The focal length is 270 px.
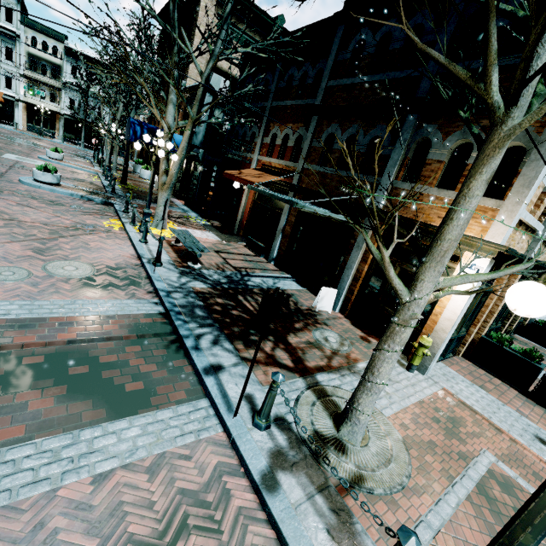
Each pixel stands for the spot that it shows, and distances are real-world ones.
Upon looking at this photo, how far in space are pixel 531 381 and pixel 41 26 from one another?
175ft

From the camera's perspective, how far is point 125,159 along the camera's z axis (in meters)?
18.5

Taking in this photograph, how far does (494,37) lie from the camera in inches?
99.9

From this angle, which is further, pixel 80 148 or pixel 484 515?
pixel 80 148

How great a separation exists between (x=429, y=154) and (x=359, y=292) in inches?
163

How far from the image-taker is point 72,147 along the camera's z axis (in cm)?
3441

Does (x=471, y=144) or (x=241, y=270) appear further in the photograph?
(x=241, y=270)

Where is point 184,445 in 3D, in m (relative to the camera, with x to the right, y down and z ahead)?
(-1.10, 2.15, 3.40)

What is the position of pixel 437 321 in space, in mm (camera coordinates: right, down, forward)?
(3969, 1165, 6598)

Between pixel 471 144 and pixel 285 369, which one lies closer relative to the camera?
pixel 285 369

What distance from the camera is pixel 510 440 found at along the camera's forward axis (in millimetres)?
5336

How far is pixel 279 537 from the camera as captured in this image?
278 cm

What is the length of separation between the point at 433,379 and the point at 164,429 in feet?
20.2

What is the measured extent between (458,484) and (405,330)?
2.50 metres

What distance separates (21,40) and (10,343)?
47100mm

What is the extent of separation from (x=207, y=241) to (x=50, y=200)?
257 inches

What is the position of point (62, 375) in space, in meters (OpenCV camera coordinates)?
(-2.94, 1.43, 3.81)

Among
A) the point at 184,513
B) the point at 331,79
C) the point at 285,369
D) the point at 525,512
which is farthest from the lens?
the point at 331,79

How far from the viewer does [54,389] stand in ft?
11.8

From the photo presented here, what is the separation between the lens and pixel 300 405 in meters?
4.45

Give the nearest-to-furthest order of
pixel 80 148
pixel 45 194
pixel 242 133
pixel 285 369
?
pixel 285 369 → pixel 45 194 → pixel 242 133 → pixel 80 148

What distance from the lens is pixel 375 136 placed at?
8.30 metres

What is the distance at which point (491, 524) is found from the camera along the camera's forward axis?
3561mm
